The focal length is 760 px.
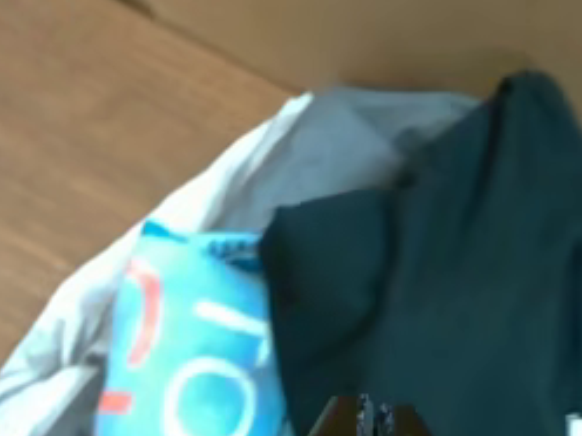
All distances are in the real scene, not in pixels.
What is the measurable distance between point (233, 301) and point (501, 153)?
0.13 meters

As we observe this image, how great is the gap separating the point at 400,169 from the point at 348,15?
0.281 feet

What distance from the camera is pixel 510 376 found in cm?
24.7

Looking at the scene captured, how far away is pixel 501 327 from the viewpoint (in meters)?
0.25

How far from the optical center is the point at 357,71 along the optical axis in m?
0.41

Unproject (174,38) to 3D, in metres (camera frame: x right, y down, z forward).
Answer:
(-0.072, -0.114, 0.487)

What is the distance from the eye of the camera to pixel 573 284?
0.25 meters

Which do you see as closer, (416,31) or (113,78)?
(416,31)

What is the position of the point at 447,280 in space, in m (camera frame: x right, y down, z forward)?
(0.052, 0.021, 0.251)

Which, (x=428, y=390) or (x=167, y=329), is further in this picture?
(x=167, y=329)

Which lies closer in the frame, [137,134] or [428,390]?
[428,390]

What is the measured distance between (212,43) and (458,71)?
0.18 m

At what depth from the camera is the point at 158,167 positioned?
0.45 m

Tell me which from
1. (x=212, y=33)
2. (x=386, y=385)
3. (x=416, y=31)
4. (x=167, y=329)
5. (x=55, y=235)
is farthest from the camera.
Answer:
(x=212, y=33)

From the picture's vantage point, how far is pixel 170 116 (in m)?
0.46

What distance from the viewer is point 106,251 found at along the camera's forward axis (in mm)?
405

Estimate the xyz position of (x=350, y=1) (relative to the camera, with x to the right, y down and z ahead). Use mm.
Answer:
(29, -104, 360)

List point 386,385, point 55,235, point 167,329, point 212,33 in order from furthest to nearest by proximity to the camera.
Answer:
point 212,33 → point 55,235 → point 167,329 → point 386,385

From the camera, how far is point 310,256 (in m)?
0.26

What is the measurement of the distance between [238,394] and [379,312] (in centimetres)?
7.8

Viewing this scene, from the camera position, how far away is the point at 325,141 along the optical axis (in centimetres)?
35.3

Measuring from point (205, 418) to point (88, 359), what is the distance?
0.09 meters

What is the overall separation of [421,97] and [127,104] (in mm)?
188
